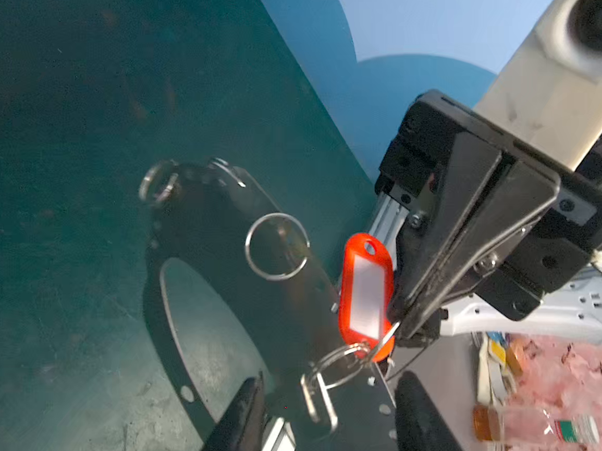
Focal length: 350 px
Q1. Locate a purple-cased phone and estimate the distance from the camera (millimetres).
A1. I can't see the purple-cased phone here.

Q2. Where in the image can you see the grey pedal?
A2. This photo doesn't show any grey pedal.

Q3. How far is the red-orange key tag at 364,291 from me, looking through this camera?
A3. Approximately 137 mm

